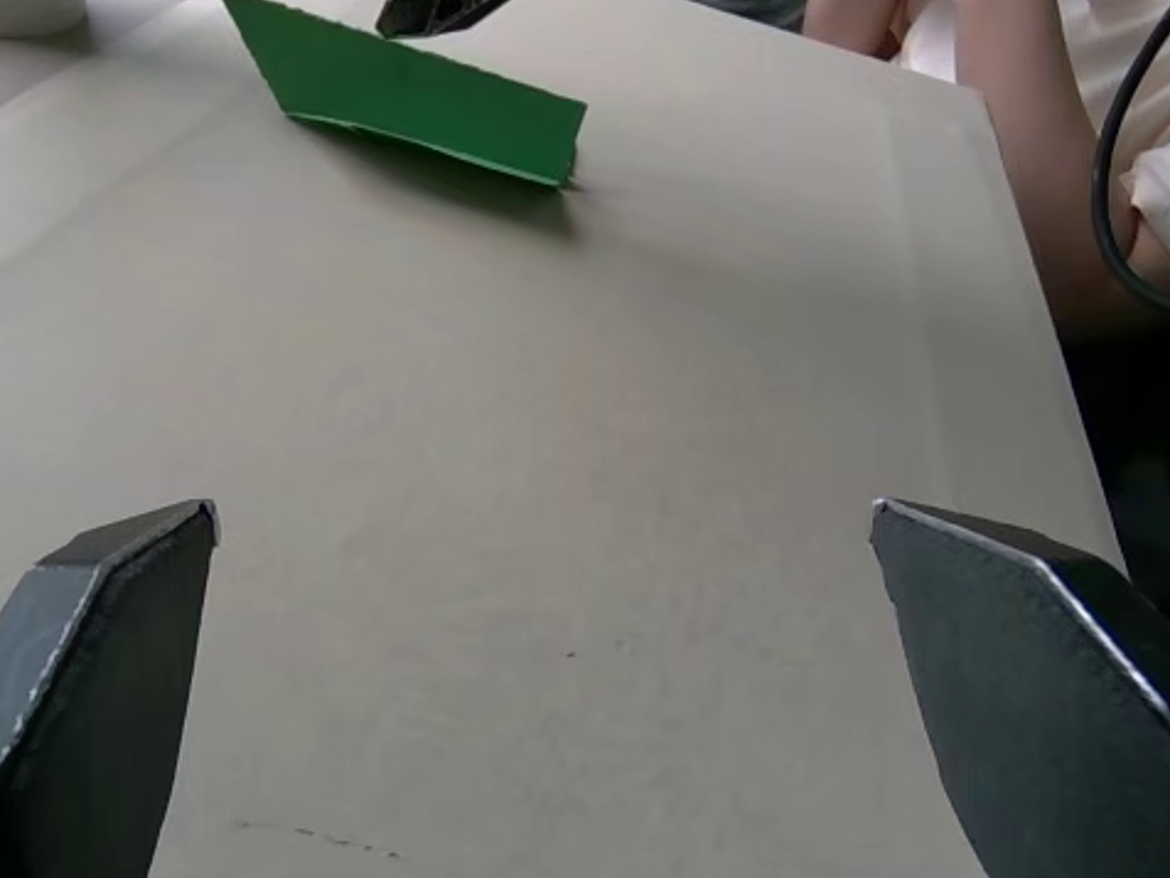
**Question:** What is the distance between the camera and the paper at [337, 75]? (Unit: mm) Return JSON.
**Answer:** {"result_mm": 352}

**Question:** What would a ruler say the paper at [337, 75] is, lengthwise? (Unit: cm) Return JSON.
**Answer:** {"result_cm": 13}

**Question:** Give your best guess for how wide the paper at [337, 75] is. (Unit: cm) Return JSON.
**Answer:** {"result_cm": 3}

